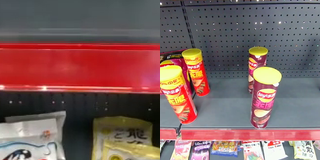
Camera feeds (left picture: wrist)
1. distance camera the spot at column 43, row 146
0.647 m
2. How far is the spot at column 105, row 3 from me, looking through this camera?
0.310 m
3. Where along the depth axis is the spot at column 25, row 150, counting from the camera?
0.643 m
4. As seen in the photo, which lies farther from the camera: the spot at column 29, row 11 or the spot at column 64, row 51?
The spot at column 29, row 11
5. I want to know how far the spot at column 105, row 3 is from the spot at column 43, row 146.
0.406 m
6. How far does the spot at column 25, row 150 sit from the spot at column 29, row 11?
0.402 m
7. What distance is the spot at column 88, row 48 from the camera at?
0.255 m
8. what is distance of the spot at column 130, row 17 to the camera
0.287 m
